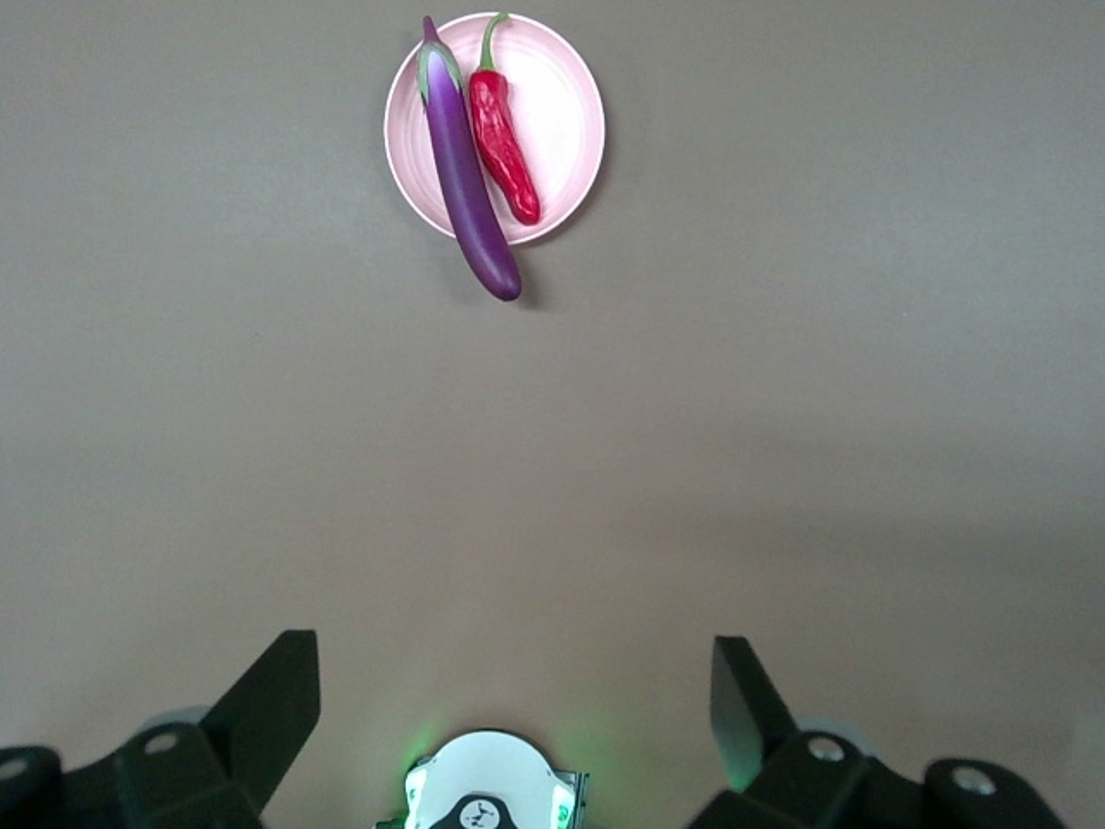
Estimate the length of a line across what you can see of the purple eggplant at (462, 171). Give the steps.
Real span ≈ 23.0 cm
Endpoints: (423, 37), (499, 297)
Span in pixels = √((499 - 423)² + (297 - 37)²) = 271 px
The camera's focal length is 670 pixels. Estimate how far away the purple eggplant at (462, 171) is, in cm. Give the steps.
Distance = focal length × real span / span in pixels = 670 × 23.0 / 271 = 56.9 cm
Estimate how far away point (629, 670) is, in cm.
71.4
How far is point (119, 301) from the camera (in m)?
0.661
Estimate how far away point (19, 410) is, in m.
0.685
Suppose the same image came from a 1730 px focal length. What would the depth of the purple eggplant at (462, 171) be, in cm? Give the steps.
Distance = focal length × real span / span in pixels = 1730 × 23.0 / 271 = 146.8 cm
